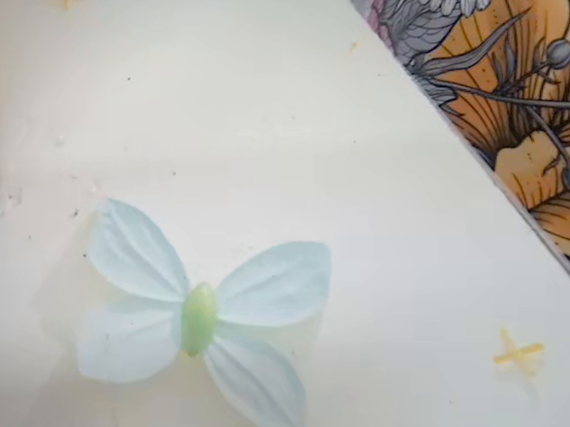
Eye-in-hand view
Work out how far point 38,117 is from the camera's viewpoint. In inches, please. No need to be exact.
Approx. 11 in.
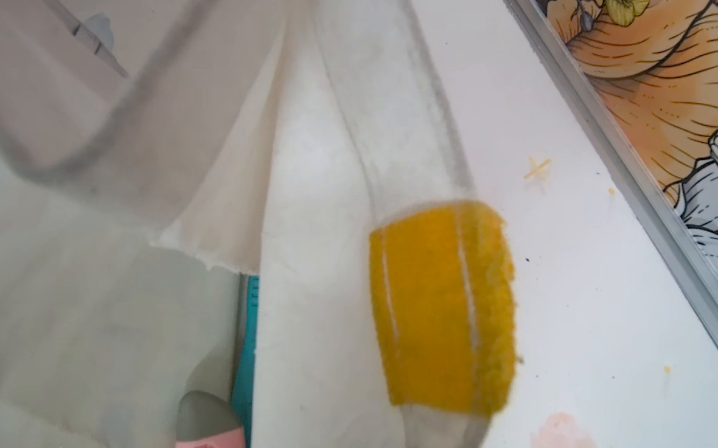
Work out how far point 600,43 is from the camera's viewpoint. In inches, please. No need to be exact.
Approx. 13 in.
